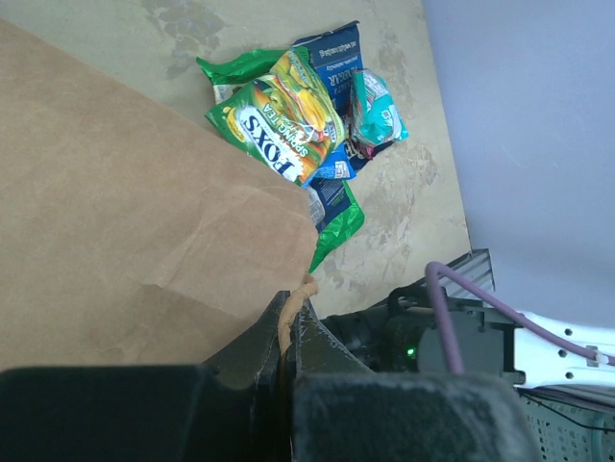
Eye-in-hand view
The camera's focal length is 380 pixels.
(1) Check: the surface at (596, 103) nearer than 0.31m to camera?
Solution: No.
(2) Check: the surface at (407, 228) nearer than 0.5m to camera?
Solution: No.
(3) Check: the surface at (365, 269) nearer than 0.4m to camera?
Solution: No.
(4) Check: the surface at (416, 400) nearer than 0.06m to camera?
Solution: Yes.
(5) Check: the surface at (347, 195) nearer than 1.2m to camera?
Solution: Yes.
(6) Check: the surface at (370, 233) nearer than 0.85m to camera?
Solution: Yes.
